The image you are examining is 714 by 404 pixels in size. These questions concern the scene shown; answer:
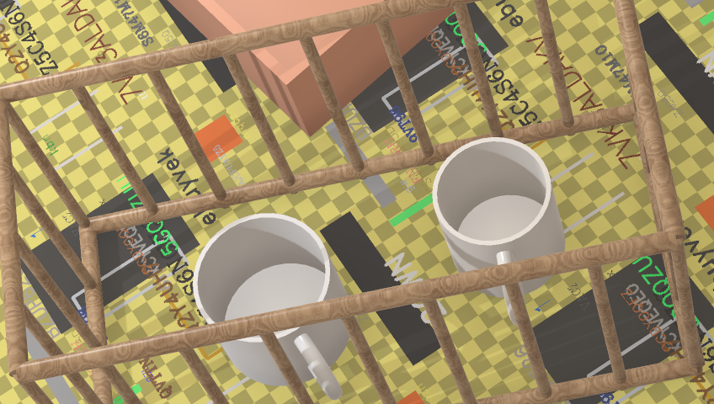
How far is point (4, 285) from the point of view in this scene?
1363 mm

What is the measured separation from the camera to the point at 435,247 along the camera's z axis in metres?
1.547

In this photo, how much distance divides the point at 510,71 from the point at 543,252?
15.9 cm

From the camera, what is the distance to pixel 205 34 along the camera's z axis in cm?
164.2

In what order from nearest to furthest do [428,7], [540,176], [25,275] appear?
1. [428,7]
2. [540,176]
3. [25,275]

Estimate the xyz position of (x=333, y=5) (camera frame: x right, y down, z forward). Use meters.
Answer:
(-0.016, -0.135, 1.637)

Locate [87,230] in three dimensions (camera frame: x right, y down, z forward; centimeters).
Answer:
(-17.9, 1.9, 158.5)

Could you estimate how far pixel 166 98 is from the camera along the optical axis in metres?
1.448

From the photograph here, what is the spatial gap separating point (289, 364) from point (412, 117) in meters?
0.213

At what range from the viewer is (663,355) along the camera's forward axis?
1.487m

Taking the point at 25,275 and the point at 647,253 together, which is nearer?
the point at 647,253

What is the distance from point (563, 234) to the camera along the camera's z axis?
1.526 meters

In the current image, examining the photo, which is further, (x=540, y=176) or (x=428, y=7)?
(x=540, y=176)

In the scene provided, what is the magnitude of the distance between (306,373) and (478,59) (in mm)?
230

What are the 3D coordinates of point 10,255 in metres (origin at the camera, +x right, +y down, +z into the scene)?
(-0.199, 0.031, 1.370)

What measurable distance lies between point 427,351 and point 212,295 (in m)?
0.141

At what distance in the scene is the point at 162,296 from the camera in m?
1.569

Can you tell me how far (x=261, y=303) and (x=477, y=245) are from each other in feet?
0.560

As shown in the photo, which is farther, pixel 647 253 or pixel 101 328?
pixel 101 328

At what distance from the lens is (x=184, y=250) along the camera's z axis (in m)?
1.581

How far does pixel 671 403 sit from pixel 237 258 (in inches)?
11.46

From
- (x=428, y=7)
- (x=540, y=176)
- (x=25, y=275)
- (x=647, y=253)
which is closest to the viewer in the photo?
(x=647, y=253)

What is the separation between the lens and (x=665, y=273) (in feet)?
4.954
